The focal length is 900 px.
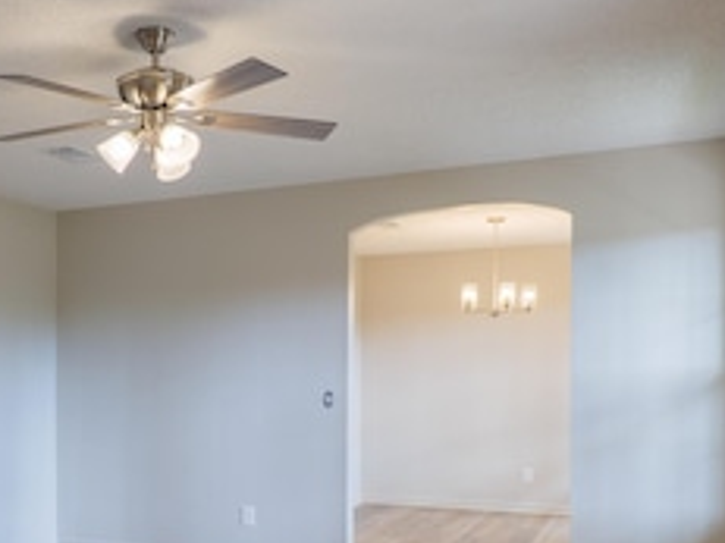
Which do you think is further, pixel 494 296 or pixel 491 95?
pixel 494 296

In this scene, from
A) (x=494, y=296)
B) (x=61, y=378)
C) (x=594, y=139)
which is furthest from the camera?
(x=494, y=296)

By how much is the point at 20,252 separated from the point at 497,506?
5.28 metres

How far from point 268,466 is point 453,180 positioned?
215cm

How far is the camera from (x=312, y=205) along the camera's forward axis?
6081 mm

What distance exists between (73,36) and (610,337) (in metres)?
3.52

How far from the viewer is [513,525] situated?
817 cm

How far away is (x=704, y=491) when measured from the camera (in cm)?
532

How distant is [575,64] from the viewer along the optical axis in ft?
13.3

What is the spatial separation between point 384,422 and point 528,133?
16.4 ft

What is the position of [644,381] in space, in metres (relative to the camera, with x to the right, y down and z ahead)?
(1.50, 0.65, 5.46)

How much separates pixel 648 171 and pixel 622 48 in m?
1.78

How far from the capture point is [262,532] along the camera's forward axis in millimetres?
5917

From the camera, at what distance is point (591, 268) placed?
18.4 ft

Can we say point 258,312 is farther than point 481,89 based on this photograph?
Yes

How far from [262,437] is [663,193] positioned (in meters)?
2.74

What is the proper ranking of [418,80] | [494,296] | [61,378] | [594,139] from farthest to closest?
1. [494,296]
2. [61,378]
3. [594,139]
4. [418,80]

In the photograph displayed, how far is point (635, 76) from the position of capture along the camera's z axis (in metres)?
4.27

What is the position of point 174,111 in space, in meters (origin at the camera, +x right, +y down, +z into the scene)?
(-0.69, -0.57, 3.29)

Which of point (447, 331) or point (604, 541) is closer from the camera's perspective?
point (604, 541)

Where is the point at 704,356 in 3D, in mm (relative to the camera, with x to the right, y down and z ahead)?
(1775, 500, 5411)

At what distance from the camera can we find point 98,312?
6389mm

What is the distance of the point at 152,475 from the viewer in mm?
6145
